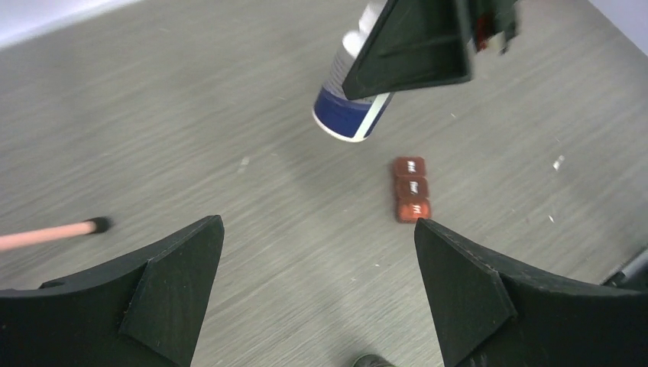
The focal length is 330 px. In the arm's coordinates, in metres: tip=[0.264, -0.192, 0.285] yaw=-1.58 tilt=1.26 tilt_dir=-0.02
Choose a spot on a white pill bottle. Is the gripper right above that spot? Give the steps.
White pill bottle: at (348, 115)
Where the gripper would land: (305, 284)
Offset right in the image: about 0.023 m
Offset up in the image: about 0.093 m
Image right, in the arm's axes = (cos(yaw), sin(yaw)) = (cos(-1.58), sin(-1.58)) = (-0.009, -1.000)
Image up, in the arm's axes = (-sin(yaw), cos(yaw)) = (1.000, -0.009)
Move = offset right * image right + offset up * image up = 0.023 * (-0.009, -1.000) + 0.093 * (1.000, -0.009) = (0.093, -0.024) m
Goal = tip + move = (0.264, -0.192) + (0.093, -0.024) = (0.357, -0.216) m
Length of the move = sqrt(0.093^2 + (-0.024)^2) = 0.096 m
Lined up (within 0.02 m)? 0.096 >= 0.02, so no
